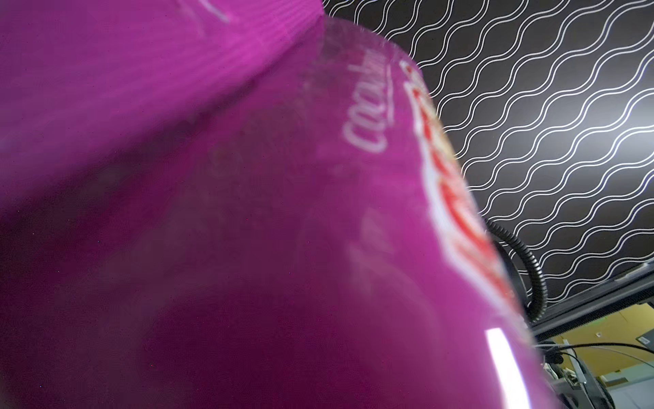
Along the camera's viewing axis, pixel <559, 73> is 38.8 cm out.
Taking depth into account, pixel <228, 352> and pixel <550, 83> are 58.2 cm apart.
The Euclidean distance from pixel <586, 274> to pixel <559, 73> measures 38.3 cm.
